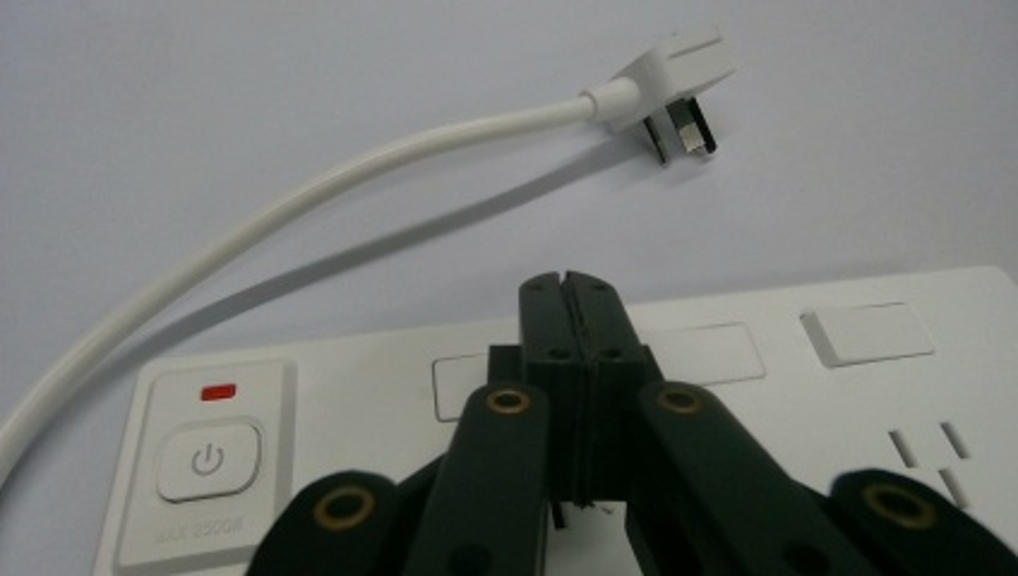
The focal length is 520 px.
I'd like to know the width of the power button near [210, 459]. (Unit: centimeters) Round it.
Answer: Approximately 2 cm.
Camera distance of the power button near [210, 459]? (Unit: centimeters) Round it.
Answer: Approximately 10 cm.
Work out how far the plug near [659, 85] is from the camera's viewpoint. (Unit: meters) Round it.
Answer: Approximately 0.16 m.
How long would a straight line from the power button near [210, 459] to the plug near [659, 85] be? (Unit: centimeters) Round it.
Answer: Approximately 15 cm.
